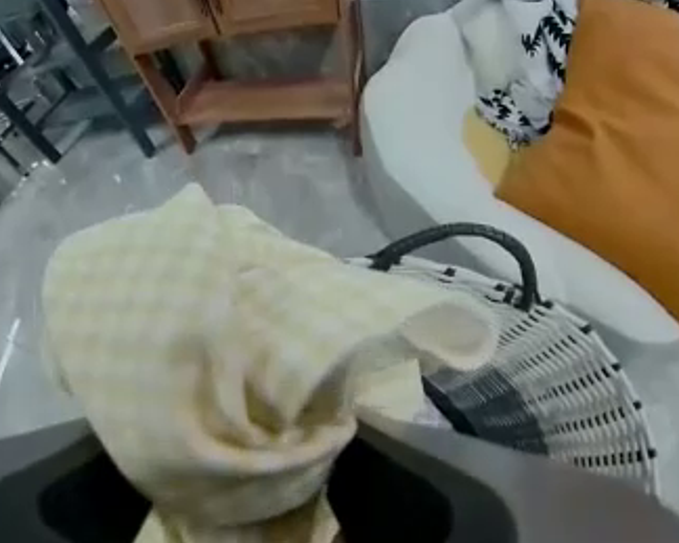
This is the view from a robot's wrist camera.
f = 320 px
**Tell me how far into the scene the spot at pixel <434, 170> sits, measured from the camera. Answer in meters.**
0.631

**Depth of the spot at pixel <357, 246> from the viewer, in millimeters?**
814

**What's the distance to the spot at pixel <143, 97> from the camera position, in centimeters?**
97.6

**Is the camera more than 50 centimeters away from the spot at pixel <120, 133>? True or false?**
True.

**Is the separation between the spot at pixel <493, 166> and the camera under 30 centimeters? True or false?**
False.

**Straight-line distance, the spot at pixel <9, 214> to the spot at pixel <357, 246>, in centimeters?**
163.5

